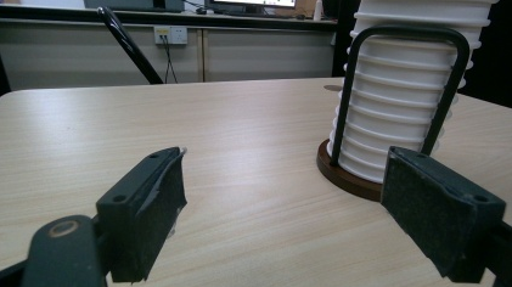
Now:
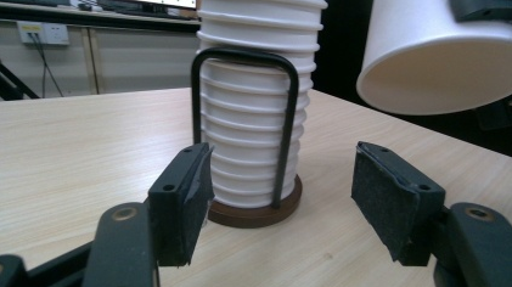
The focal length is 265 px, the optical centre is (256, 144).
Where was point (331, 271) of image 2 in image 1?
hidden
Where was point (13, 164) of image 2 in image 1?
[178, 129]
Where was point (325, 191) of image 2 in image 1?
hidden
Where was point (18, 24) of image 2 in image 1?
[154, 29]
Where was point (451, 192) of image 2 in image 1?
out of view
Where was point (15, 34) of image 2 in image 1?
[151, 37]
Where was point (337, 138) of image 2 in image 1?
[468, 133]
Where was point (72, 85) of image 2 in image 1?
[186, 79]
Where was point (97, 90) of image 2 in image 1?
[204, 84]
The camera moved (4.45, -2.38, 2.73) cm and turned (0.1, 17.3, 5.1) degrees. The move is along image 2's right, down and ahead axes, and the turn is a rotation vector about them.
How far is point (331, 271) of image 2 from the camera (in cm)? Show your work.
Same point in image 1: hidden, so can't triangulate
Depth ≈ 17.7 cm
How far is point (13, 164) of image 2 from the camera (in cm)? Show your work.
Same point in image 1: (178, 129)
Lens distortion: small
Corrected for the turn = (178, 129) rotated by (-0.1, -17.3, -5.1) degrees = (78, 139)
Shift in x = 78 - 13 = 65 px
Pixels from centre = 78 - 256 = -178 px
Depth = (focal length · move right - pixels from centre · move ahead) / shift = (265 · 4.45 - (-178) · 2.73) / 65 = (1179.25 - (-485.94)) / 65 = 1665.19 / 65 = 25.6 cm
